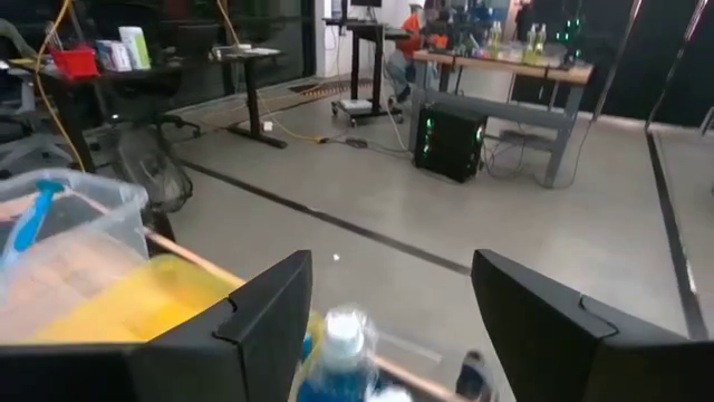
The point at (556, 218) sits 7.7 feet from the camera.
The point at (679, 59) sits 12.2 feet from the camera.
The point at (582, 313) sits 0.2 feet from the camera.
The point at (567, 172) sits 9.8 feet from the camera.
